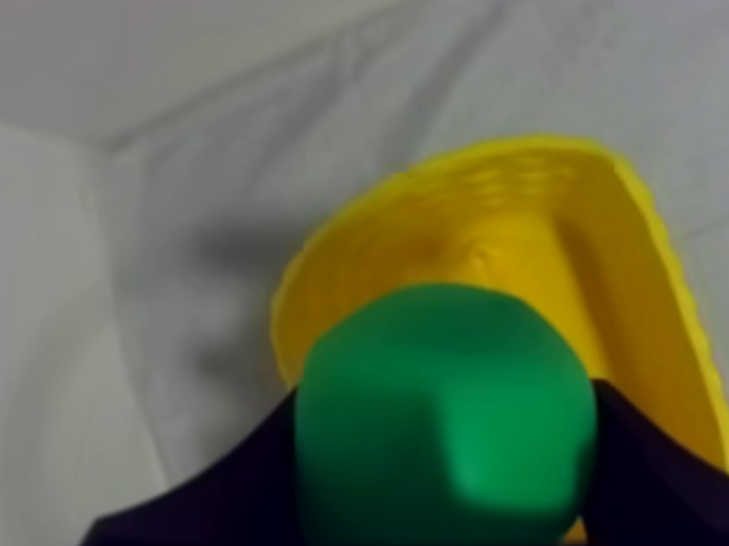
[request] Tell me the distance from the viewpoint to the open yellow basket located at (652, 273). Reply in plain English.
[reply] Along the camera's viewing axis, the open yellow basket located at (652, 273) is 26.6 cm out.
[request] Please compute the straight-line distance between pixel (306, 107) and the open yellow basket located at (652, 273). Reply in plain English.
[reply] From pixel (306, 107) to the open yellow basket located at (652, 273) it is 28.0 cm.
[request] Which one is deeper in the image, pixel (304, 33) or pixel (589, 117)? Reply in plain English.
[reply] Of pixel (589, 117) and pixel (304, 33), the camera is farther from pixel (304, 33).
[request] Find the real distance, not the image one, between pixel (304, 33) and pixel (12, 220). Reply in plain English.
[reply] Measured in 3D, the distance from pixel (304, 33) to pixel (12, 220) is 26.2 cm.
[request] what depth is pixel (306, 107) at
Reply in plain English.
[reply] Measured from the camera, pixel (306, 107) is 44.7 cm away.
